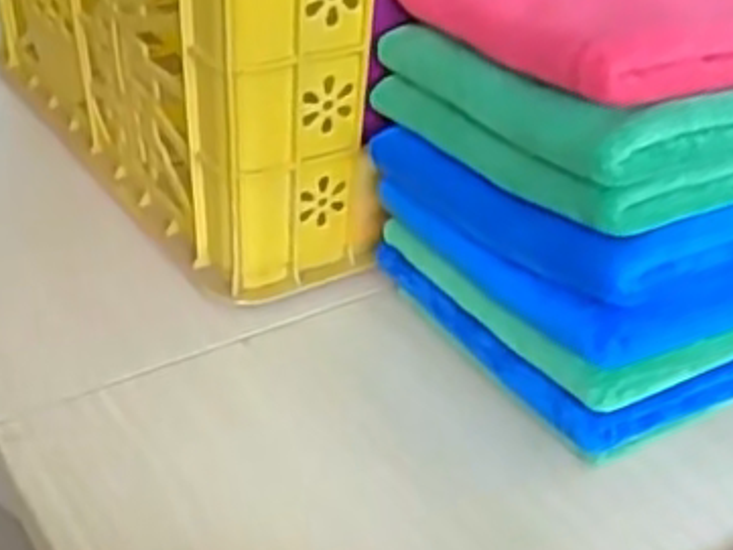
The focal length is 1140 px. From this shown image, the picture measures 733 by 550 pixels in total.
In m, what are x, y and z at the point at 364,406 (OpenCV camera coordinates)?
(-0.001, 0.065, 0.559)

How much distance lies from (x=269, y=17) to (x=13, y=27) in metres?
0.365

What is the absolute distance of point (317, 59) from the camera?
57.1cm

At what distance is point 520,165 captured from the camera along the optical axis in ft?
1.652

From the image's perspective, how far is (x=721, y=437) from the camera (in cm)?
56.0

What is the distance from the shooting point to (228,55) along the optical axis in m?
0.549

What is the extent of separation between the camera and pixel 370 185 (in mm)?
635

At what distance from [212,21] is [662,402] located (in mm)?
277

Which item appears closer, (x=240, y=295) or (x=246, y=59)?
(x=246, y=59)

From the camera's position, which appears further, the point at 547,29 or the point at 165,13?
the point at 165,13

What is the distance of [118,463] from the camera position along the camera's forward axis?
53.6 centimetres

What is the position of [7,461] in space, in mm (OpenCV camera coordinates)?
(-165, 86, 525)

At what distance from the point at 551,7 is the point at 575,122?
0.065m

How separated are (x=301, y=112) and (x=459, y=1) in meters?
0.102

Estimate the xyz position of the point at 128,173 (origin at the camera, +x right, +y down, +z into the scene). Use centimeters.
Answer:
(-14.9, -6.3, 71.6)

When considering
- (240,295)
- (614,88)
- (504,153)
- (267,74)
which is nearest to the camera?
(614,88)

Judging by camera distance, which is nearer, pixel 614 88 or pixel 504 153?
pixel 614 88

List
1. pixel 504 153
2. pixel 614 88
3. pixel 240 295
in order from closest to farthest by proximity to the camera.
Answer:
pixel 614 88, pixel 504 153, pixel 240 295

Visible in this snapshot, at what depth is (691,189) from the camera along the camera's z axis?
48.4cm

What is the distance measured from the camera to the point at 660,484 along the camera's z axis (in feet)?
1.735

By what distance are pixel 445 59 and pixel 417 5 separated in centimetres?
3.8

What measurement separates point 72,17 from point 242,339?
0.245m

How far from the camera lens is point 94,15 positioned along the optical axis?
680mm
